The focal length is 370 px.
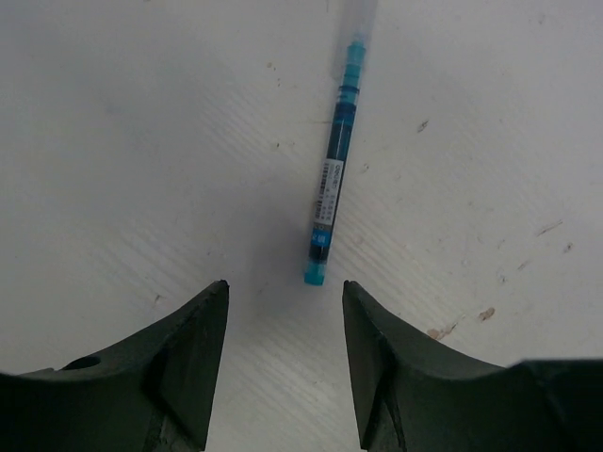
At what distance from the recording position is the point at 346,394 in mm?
187

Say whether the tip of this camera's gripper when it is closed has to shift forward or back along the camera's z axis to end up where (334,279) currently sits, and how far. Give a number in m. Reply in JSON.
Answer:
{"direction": "forward", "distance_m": 0.032}

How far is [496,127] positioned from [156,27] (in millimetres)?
165

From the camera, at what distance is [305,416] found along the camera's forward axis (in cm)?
18.7

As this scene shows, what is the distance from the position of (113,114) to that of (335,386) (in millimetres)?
168

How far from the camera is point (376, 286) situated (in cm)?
18.2

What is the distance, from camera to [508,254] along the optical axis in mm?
185

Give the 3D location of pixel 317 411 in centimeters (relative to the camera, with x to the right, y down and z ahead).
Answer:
(0.5, 9.4, 18.7)

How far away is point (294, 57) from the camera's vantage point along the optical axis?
0.17m

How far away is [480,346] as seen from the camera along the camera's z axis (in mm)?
189

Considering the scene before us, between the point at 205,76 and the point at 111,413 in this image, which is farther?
the point at 205,76

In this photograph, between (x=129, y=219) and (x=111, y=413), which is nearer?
(x=111, y=413)

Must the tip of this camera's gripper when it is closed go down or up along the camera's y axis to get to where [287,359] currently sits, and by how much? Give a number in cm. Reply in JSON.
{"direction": "down", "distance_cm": 4.0}

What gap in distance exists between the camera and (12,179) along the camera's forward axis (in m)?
0.17

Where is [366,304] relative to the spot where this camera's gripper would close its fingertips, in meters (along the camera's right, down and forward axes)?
(0.027, 0.000, -0.030)

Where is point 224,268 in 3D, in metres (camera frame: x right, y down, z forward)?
(-0.040, 0.019, 0.176)

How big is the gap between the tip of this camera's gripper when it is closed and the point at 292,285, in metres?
0.03

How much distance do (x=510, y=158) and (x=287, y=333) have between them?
0.14m

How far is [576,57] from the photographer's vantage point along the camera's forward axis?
177 mm

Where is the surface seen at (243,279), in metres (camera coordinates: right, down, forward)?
(-0.031, 0.024, 0.177)

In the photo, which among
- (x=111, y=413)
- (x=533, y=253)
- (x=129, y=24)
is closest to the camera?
(x=111, y=413)

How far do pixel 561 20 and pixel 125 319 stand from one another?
254 mm

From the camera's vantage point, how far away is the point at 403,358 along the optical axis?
77 mm

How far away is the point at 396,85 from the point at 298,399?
0.531 ft

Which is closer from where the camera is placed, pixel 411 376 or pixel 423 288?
pixel 411 376

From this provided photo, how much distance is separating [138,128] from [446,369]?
0.523 feet

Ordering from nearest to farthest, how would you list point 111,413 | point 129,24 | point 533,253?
point 111,413 < point 129,24 < point 533,253
